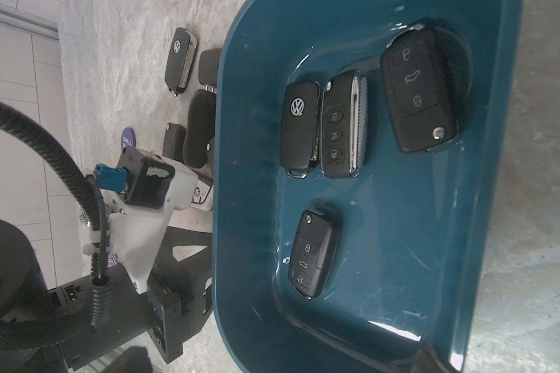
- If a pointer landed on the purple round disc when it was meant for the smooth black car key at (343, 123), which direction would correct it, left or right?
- Right.
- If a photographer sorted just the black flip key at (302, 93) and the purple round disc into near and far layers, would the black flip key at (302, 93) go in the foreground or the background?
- The foreground.
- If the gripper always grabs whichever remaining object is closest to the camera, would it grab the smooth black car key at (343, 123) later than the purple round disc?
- No.
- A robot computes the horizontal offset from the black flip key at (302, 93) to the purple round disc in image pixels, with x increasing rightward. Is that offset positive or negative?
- Negative.
